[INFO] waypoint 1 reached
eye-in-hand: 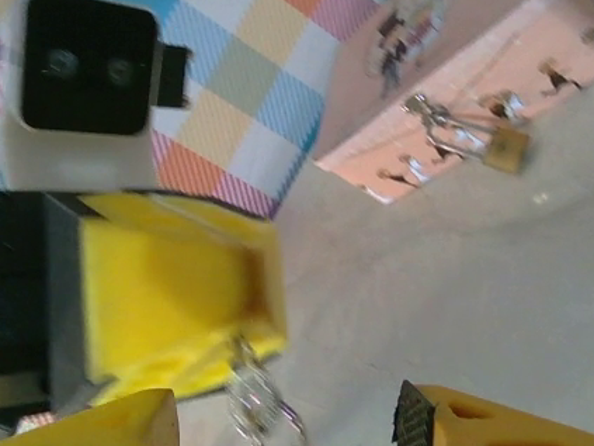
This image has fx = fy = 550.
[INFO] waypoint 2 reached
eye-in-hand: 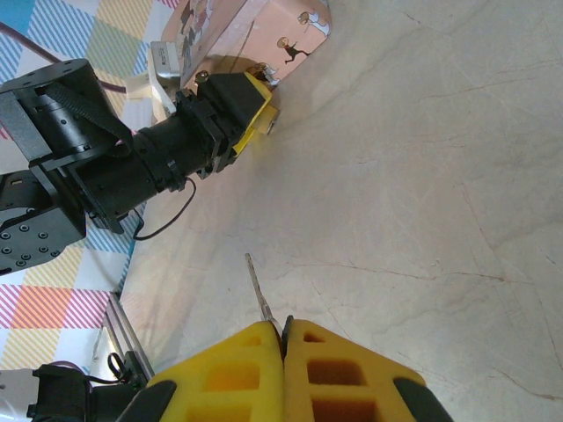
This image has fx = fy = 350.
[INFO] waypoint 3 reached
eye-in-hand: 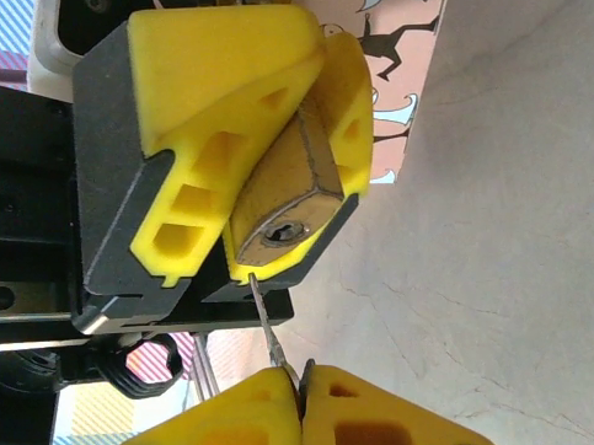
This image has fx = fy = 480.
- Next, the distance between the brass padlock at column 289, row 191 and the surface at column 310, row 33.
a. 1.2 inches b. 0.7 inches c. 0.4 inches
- a.
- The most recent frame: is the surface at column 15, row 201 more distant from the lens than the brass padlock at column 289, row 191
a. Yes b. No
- a.
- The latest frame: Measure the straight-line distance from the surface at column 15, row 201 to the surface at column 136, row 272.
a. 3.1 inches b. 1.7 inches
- b.
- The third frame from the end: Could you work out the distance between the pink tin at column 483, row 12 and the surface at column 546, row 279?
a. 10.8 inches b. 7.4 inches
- b.
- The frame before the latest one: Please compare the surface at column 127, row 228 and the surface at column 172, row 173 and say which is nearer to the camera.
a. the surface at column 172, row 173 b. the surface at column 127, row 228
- a.
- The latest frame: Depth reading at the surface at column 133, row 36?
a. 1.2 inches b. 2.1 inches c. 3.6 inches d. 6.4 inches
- c.
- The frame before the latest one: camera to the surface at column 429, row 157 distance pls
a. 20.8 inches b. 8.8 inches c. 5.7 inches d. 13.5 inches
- b.
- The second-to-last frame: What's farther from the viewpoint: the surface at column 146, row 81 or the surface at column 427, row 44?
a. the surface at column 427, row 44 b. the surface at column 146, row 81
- b.
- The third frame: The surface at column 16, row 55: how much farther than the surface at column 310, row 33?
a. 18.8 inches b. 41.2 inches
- a.
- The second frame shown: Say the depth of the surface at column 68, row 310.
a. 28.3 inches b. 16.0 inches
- a.
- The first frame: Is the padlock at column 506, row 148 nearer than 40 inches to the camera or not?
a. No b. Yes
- b.
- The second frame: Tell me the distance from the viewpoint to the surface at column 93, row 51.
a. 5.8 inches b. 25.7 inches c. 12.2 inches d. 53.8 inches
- b.
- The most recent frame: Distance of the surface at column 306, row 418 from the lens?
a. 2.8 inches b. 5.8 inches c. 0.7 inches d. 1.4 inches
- a.
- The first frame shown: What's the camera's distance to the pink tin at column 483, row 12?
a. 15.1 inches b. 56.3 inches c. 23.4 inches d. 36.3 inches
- a.
